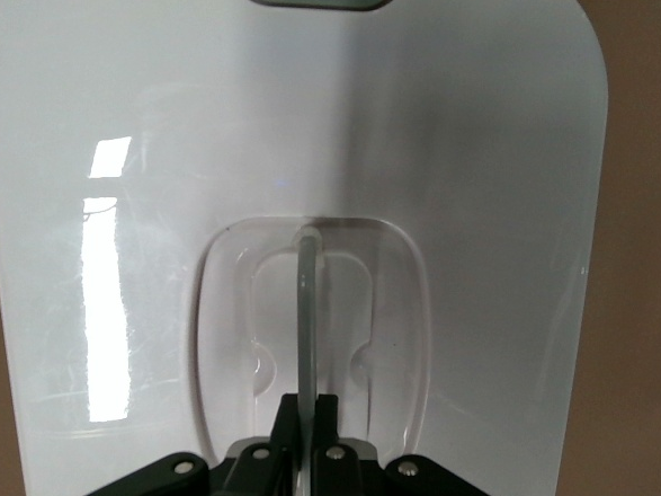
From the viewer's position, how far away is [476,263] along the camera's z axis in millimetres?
180

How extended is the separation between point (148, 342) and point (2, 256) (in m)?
0.06

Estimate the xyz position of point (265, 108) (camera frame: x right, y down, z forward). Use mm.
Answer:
(-24, -52, 163)

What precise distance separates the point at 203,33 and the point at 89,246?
0.297 feet

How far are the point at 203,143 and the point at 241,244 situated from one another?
4.0cm

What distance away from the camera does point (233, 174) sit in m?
0.17

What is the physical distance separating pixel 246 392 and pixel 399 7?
0.16m

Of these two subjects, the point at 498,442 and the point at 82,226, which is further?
the point at 498,442

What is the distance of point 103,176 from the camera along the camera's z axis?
0.16 metres

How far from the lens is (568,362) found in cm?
19.1

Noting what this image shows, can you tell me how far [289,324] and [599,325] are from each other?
0.447 feet

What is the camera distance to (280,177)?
0.17 meters

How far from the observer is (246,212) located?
0.558 feet

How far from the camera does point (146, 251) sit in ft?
0.56

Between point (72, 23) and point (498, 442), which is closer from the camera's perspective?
point (72, 23)

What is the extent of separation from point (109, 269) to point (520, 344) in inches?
6.84

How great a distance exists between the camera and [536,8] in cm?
16.2

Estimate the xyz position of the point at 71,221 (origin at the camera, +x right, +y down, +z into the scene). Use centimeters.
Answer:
(-9.9, -1.0, 16.7)

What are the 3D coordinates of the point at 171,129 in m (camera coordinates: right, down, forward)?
(-0.059, -0.044, 0.162)

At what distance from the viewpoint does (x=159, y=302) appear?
0.17 meters

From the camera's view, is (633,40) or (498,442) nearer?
(633,40)
